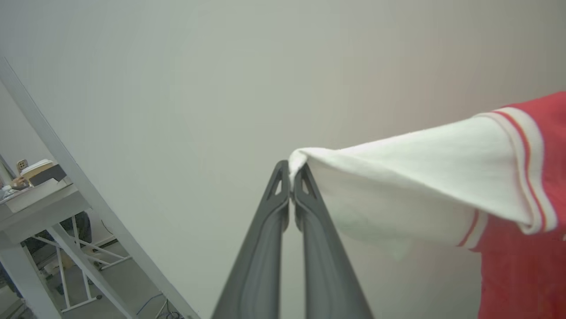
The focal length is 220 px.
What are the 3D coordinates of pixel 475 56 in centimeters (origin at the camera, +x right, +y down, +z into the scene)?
(25.0, -12.5, 26.8)

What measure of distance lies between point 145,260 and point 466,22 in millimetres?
525

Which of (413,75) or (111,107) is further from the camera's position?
(413,75)

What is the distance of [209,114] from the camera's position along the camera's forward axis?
312mm

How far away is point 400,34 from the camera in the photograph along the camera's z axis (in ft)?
0.84

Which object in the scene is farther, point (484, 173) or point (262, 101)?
point (262, 101)

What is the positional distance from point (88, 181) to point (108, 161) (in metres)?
0.04

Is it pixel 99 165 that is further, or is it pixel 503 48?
pixel 503 48

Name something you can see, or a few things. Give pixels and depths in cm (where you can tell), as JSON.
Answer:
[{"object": "lidded cup", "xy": [37, 167]}, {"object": "plain pale wall", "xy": [220, 67], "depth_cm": 27.9}]

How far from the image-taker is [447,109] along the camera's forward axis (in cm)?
28.2

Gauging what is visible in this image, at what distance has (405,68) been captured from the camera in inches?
10.39

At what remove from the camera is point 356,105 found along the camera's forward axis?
0.908 ft

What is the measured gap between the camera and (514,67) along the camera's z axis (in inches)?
10.71

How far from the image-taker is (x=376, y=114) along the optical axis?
280mm

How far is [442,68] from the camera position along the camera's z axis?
0.27 meters

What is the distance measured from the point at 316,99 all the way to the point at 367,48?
8.5cm

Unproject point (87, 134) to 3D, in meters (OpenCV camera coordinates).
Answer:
(-0.218, -0.020, 0.233)

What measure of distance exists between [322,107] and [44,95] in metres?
0.32
